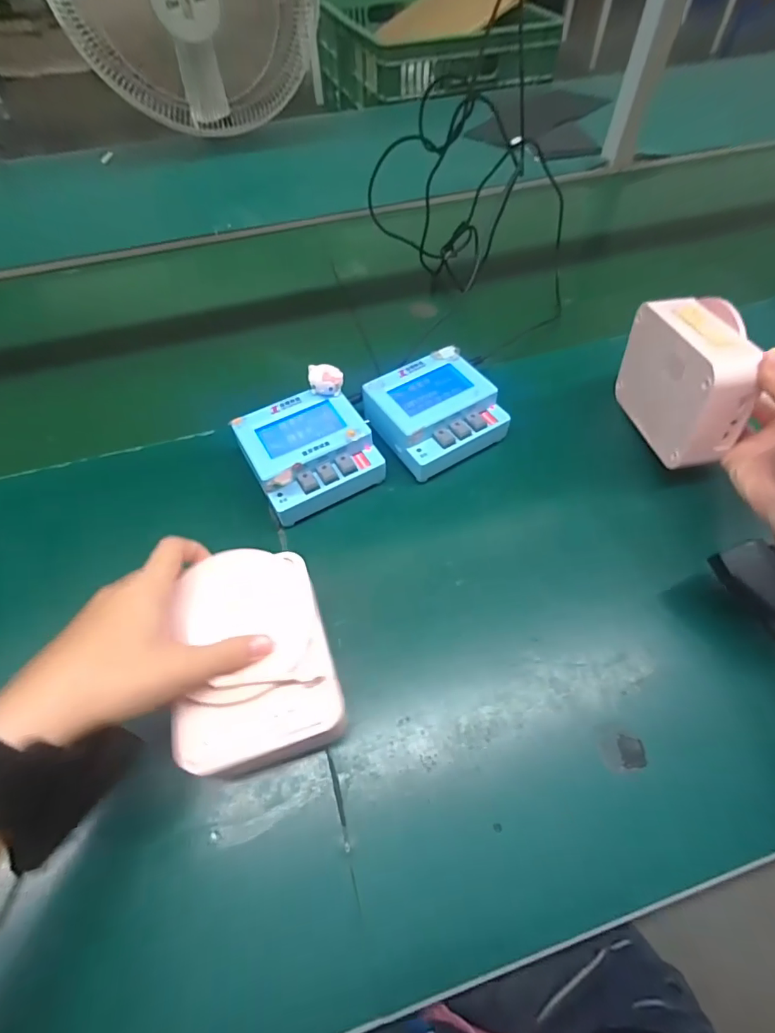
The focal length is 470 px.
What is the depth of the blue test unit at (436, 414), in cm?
43.9
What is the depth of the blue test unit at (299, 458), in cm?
41.6
